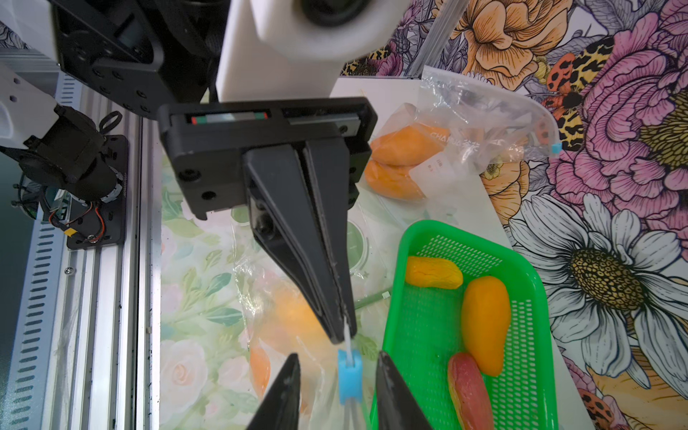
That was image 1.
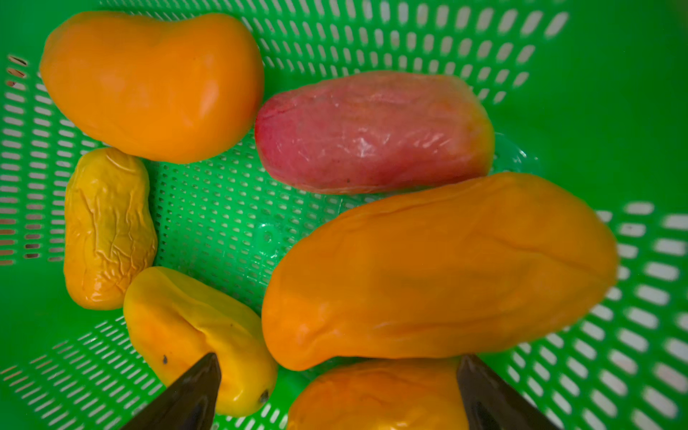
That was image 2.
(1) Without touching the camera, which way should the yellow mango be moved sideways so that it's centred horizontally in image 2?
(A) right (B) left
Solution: A
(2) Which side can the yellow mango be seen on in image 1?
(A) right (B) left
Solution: A
